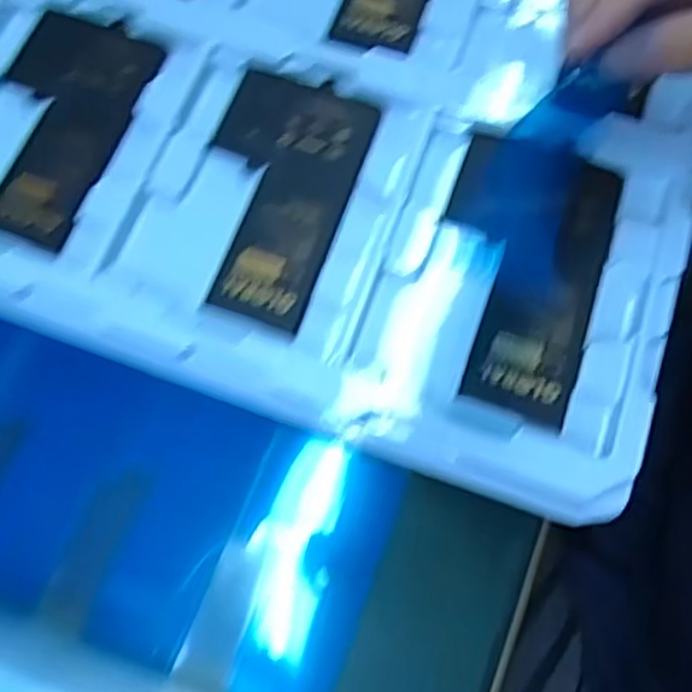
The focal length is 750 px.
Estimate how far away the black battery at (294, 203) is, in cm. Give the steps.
Edges: (318, 88), (229, 314)
Actual size ≈ 9.9 cm
Apparent size = √((318 − 229)² + (314 − 88)²) = 243 px
Distance = focal length × actual size / apparent size = 750 × 9.9 / 243 = 30.6 cm
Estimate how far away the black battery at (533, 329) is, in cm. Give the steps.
Edges: (582, 159), (518, 416)
Actual size ≈ 10.3 cm
Apparent size = √((582 − 518)² + (416 − 159)²) = 265 px
Distance = focal length × actual size / apparent size = 750 × 10.3 / 265 = 29.2 cm
